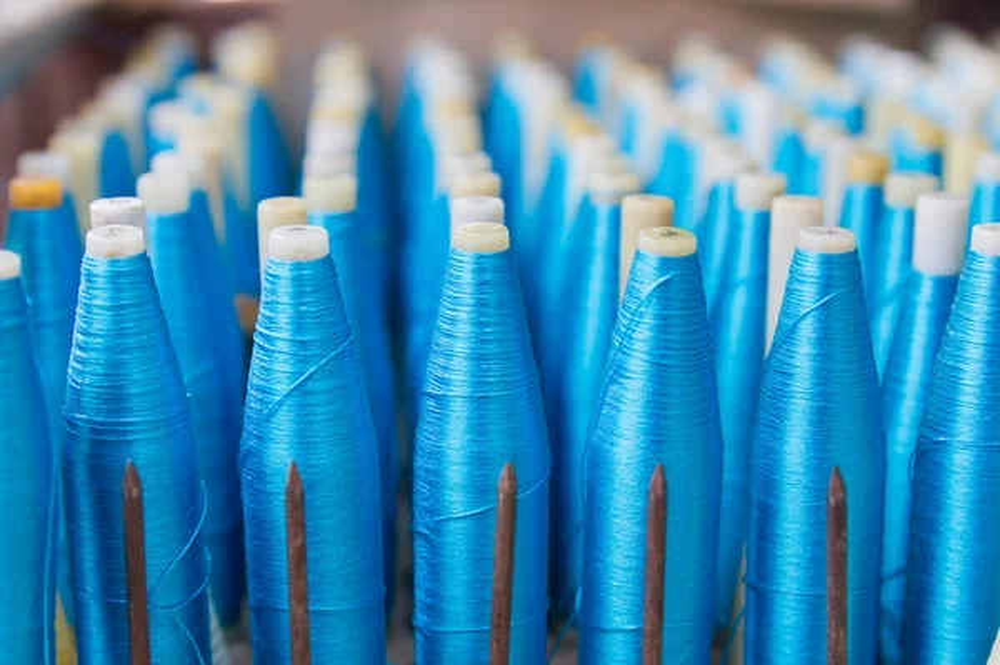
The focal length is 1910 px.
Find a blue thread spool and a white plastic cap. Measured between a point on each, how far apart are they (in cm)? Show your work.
Blue thread spool: pixel (739, 364), depth ≈ 113.9 cm
White plastic cap: pixel (940, 234), depth ≈ 107.3 cm
Difference across the image ≈ 12.9 cm
Depth difference = 113.9 − 107.3 = 6.6 cm
Total distance = √(difference across the image² + depth difference²) = √(12.9² + 6.6²) = 14.5 cm
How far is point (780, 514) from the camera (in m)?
0.998
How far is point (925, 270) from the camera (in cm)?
108.4
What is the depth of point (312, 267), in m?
0.963
